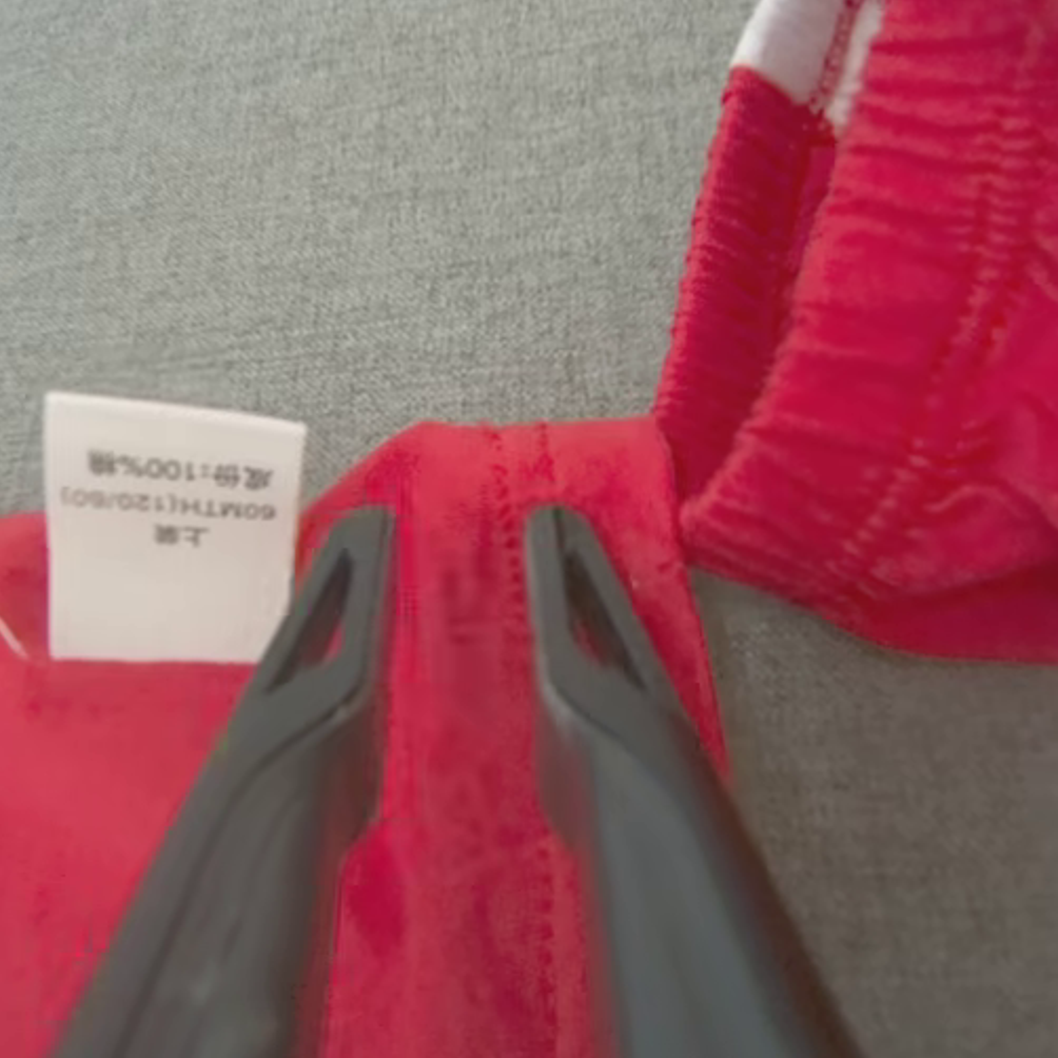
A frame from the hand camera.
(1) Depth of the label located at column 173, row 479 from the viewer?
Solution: 107 mm.
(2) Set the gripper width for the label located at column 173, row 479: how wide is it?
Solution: 25 mm.
